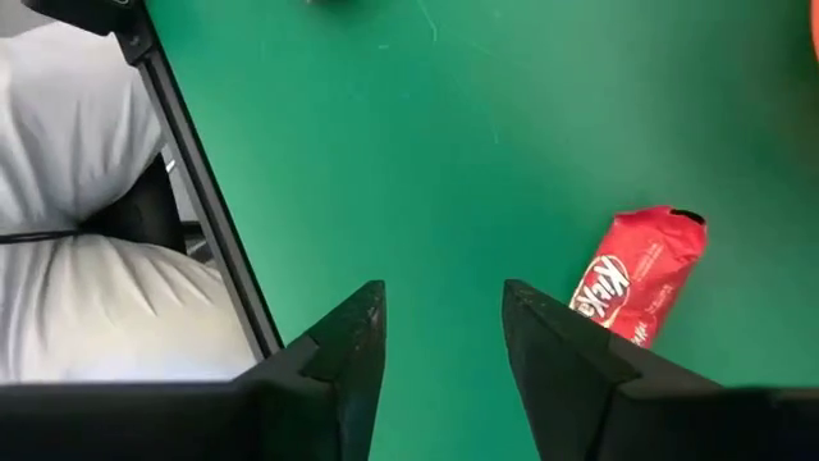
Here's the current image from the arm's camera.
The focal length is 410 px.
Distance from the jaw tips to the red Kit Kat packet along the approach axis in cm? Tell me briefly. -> Looks like 4.3cm.
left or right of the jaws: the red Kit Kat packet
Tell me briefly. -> The red Kit Kat packet? right.
